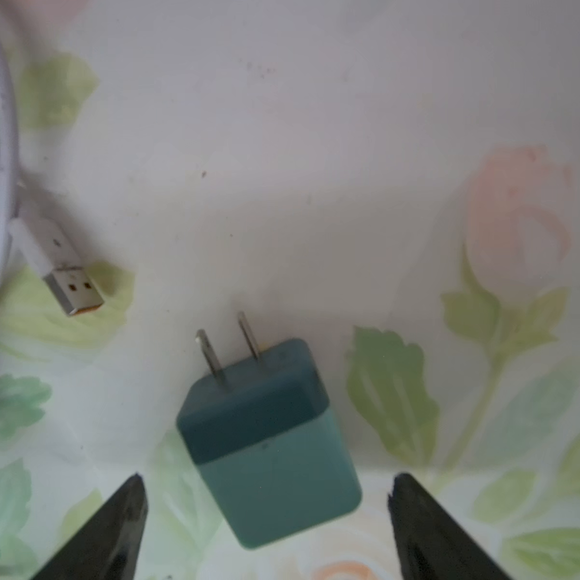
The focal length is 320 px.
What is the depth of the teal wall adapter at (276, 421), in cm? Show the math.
Physical span ~ 4.2 cm
Endpoints: (189, 454), (330, 401)
Span in the image = sqrt((330 - 189)**2 + (454 - 401)**2) = 151 px
Distance from the camera = focal length * physical span / span in the image = 320 * 4.2 / 151 = 8.9 cm
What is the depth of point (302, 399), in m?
0.09
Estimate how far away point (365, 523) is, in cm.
12.4
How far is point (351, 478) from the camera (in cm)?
9.5
